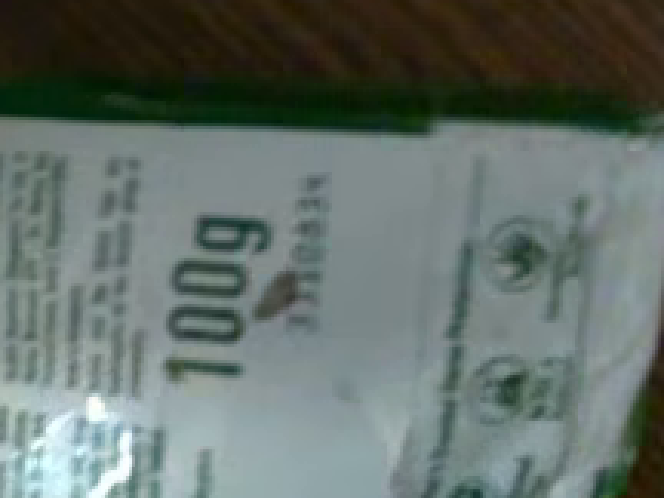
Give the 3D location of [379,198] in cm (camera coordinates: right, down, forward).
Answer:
(0.3, -0.3, 6.8)

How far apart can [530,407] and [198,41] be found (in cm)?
4.5

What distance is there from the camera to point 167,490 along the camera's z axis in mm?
68

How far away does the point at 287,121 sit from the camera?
0.07m

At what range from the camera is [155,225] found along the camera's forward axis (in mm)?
66

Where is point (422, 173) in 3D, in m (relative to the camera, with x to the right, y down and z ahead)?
(0.006, -0.005, 0.068)

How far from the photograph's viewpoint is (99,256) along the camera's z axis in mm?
67

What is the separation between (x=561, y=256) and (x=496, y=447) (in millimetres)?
14

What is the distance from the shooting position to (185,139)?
0.216ft

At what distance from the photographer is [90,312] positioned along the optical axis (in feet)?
0.22

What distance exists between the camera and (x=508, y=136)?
6.9 cm

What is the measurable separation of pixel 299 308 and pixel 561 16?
0.136 ft

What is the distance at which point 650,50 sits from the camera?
0.308ft

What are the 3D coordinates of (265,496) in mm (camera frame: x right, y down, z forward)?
(-5, 17, 69)

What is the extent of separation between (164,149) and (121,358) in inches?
0.57

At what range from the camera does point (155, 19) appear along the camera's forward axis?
9.3 cm

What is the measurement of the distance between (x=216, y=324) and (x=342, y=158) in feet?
0.04

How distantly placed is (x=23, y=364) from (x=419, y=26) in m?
0.05
